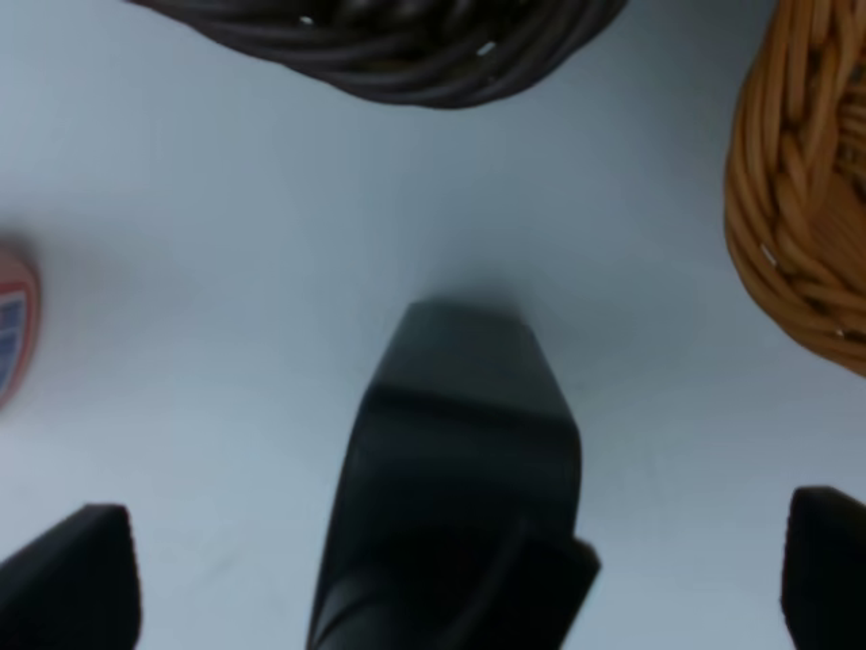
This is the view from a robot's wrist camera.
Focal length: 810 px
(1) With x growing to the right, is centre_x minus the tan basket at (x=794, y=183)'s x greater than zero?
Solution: No.
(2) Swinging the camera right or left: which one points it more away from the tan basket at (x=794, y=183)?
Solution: Left.
